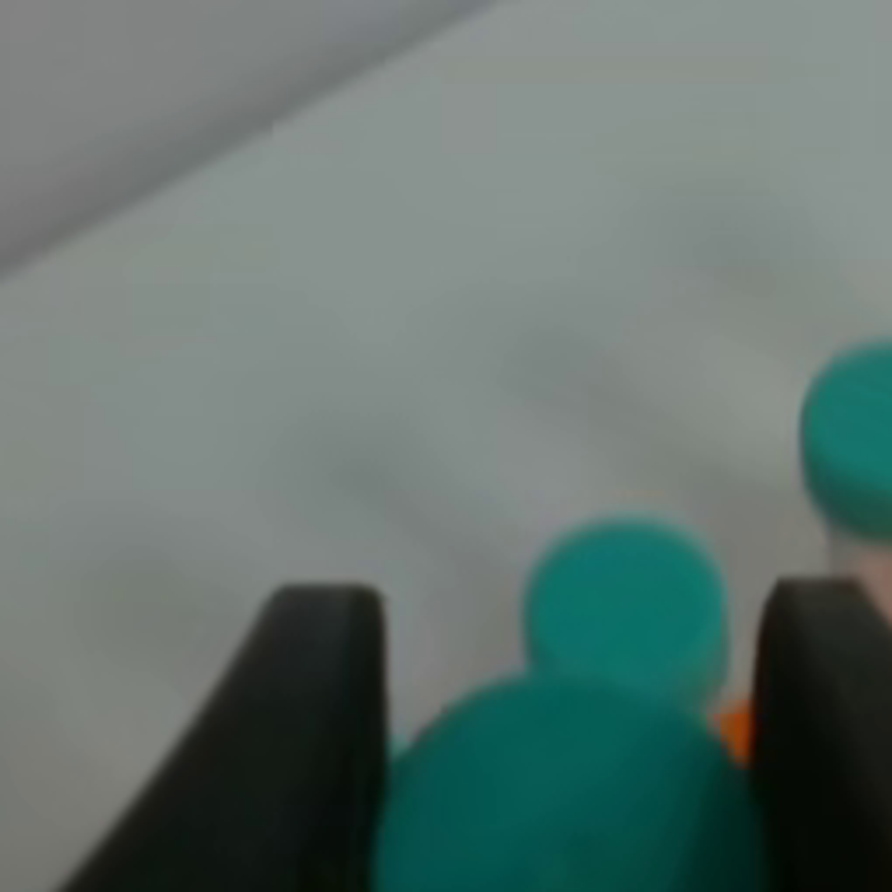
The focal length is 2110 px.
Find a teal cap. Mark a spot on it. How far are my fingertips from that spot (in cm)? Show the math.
Where the fingertips would meet: at (574, 741), depth ≈ 12.4 cm
Teal cap: at (571, 890), depth ≈ 10.7 cm
Ahead = object depth − fingertip depth = 10.7 − 12.4 = -1.7 cm
Right of the fingertips ≈ -0.1 cm
Down from the fingertips ≈ 0.3 cm
Total distance = √(ahead² + right² + down²) = √((-1.7)² + (-0.1)² + 0.3²) = 1.7 cm
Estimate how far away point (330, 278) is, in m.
0.399
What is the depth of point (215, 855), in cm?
9.0
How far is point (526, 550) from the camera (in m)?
0.355
